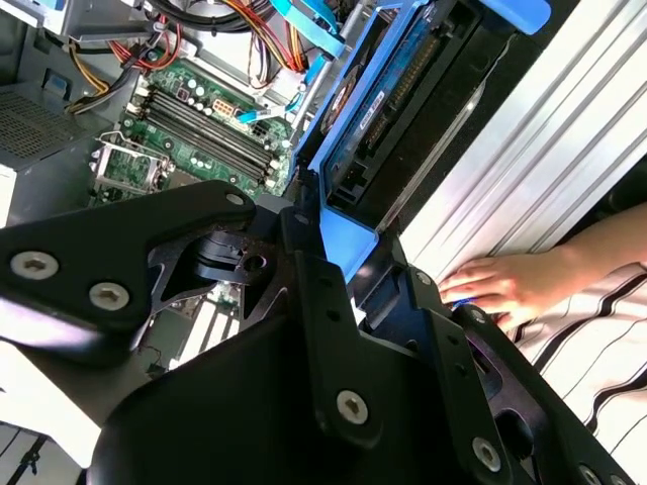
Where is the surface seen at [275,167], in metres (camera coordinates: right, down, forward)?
(-0.048, -0.076, 0.418)

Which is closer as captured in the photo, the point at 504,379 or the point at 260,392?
the point at 260,392

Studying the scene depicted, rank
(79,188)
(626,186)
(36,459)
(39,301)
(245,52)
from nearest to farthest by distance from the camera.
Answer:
(39,301) < (245,52) < (79,188) < (626,186) < (36,459)

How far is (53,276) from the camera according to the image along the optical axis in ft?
0.207

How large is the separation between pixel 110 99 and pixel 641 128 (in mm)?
553

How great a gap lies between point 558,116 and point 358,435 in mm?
457

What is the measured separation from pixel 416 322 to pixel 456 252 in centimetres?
41.4

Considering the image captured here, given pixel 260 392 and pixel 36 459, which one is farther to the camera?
pixel 36 459

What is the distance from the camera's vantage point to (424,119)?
4.98 inches

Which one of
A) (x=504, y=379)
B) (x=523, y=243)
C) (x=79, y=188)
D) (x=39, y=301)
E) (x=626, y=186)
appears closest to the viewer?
(x=39, y=301)

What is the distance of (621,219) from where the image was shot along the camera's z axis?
1.673ft

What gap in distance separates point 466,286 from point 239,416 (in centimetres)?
45.5

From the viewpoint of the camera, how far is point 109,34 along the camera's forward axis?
28.1 centimetres

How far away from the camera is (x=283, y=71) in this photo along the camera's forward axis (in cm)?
38.4

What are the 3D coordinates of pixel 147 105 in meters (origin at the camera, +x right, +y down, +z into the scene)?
(-0.171, -0.132, 0.389)

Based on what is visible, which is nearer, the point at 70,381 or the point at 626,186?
the point at 70,381

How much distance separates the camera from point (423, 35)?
118 mm

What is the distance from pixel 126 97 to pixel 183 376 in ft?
1.345

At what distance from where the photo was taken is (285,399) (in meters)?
0.068

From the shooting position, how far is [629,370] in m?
0.530

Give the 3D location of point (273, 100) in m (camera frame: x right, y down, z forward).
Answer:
(-0.048, -0.140, 0.400)

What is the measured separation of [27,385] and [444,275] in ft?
1.603

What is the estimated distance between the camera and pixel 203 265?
0.339 feet
